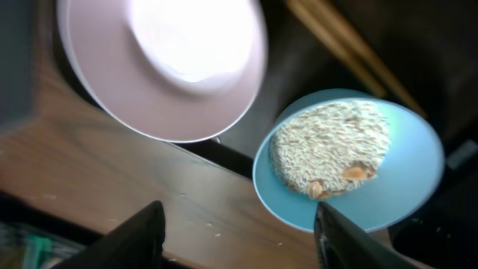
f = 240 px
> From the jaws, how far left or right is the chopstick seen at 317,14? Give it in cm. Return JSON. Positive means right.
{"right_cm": 5.0}
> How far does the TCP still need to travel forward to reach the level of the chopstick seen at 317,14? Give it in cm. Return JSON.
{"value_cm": 9.8}
